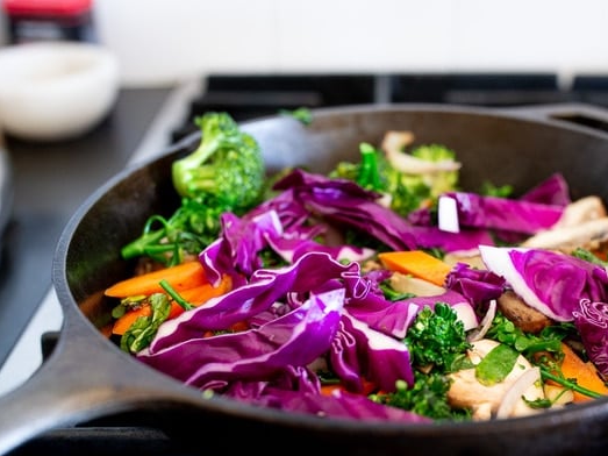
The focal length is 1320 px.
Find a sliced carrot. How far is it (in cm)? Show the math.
Pixel: (176, 307)
Edge pixels: (113, 327), (231, 283)
Size in pixels = √((231 - 113)² + (327 - 283)²) = 126 px
Real size ≈ 5.5 cm
Distance = focal length · real size / size in pixels = 1320 · 5.5 / 126 = 57.6 cm
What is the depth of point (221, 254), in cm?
58.1
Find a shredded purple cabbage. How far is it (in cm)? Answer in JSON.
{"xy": [549, 278], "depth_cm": 55.9}
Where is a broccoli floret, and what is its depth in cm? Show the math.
Pixel: (205, 192)
Edge pixels: (156, 261), (247, 133)
Size in pixels = √((247 - 156)² + (261 - 133)²) = 157 px
Real size ≈ 7.2 cm
Distance = focal length · real size / size in pixels = 1320 · 7.2 / 157 = 60.5 cm
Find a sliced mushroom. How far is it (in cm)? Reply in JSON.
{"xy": [578, 235], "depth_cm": 60.7}
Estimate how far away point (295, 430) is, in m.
0.438
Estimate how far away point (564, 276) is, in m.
0.558
